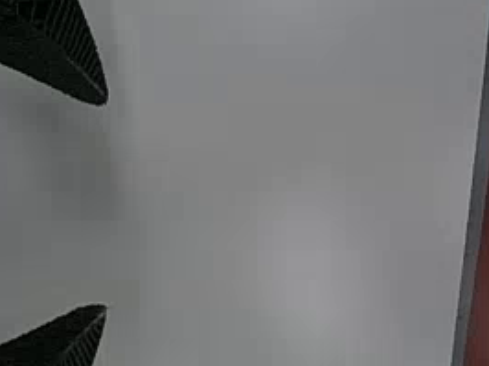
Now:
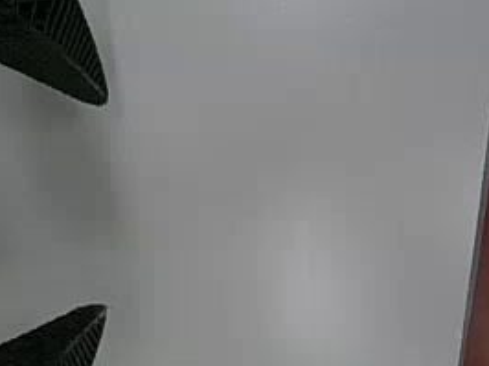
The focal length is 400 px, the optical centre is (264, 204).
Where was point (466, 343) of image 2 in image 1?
[467, 330]
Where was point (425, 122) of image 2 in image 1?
[415, 94]
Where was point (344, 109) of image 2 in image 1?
[330, 79]
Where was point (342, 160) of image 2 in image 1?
[329, 133]
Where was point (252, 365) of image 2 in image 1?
[241, 343]
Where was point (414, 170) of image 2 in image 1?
[404, 144]
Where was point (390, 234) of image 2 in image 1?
[381, 210]
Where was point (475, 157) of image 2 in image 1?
[467, 131]
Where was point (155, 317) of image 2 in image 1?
[137, 293]
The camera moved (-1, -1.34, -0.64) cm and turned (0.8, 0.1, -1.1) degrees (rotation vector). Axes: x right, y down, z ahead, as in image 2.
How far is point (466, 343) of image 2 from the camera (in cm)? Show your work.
Same point in image 1: (467, 330)
Lens distortion: small
Corrected for the turn = (467, 330) rotated by (-0.8, -0.1, 1.1) degrees = (465, 340)
Shift in y = 340 - 343 = -3 px, too small to triangulate
Estimated depth: about 222.0 cm
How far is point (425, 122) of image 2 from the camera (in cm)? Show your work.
Same point in image 1: (415, 94)
Lens distortion: small
Corrected for the turn = (415, 94) rotated by (-0.8, -0.1, 1.1) degrees = (416, 103)
Shift in y = 103 - 122 = -19 px
Pixels from centre = 103 - 204 = -101 px
Depth = (focal length * move down - pixels from centre * move ahead) / shift = (400 * (-1.34) - (-101) * (-0.64)) / (-19) = (-536 - 64.64) / (-19) = -600.64 / (-19) = 31.6 cm
